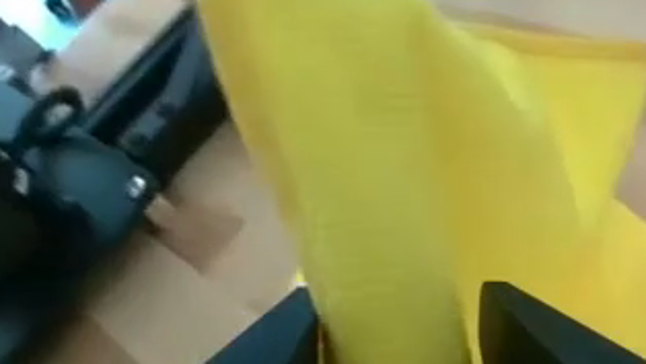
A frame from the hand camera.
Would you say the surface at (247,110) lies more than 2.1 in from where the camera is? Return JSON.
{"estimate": true}
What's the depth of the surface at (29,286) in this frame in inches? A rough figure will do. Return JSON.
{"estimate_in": 11}
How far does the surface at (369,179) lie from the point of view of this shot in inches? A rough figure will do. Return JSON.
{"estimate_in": 4}
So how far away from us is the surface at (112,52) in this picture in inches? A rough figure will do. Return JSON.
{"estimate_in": 17}
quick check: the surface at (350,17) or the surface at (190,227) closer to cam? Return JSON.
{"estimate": "surface at (350,17)"}
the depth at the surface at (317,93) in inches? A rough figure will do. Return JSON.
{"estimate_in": 4}
